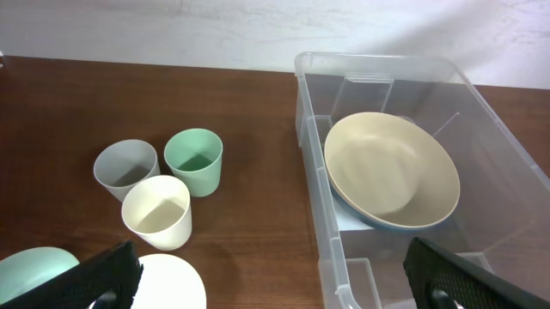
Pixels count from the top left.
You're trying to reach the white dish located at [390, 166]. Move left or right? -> right
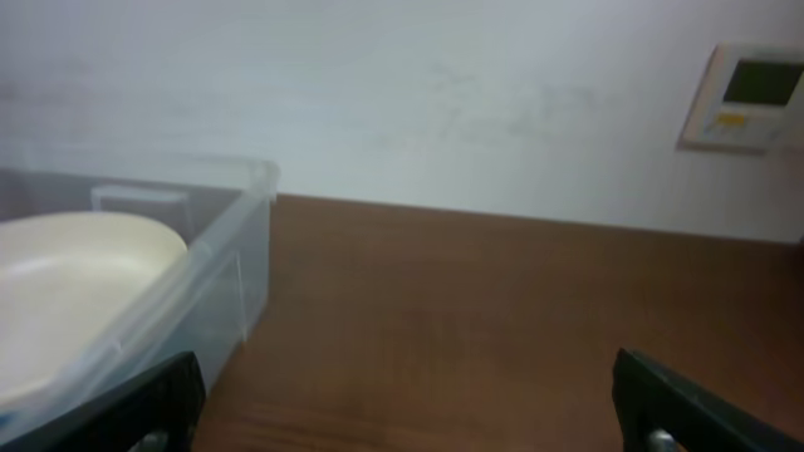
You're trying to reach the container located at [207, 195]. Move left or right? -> left
